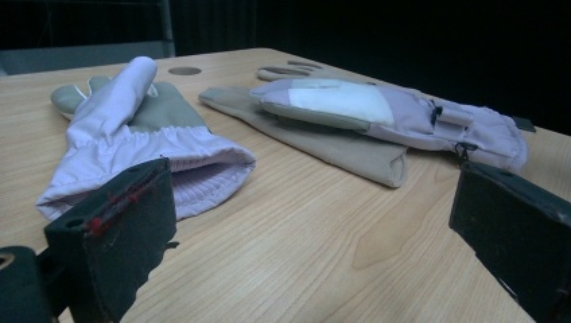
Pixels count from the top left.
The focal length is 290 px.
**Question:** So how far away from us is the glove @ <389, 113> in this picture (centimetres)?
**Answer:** 26 centimetres

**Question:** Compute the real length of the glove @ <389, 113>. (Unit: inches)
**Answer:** 9 inches

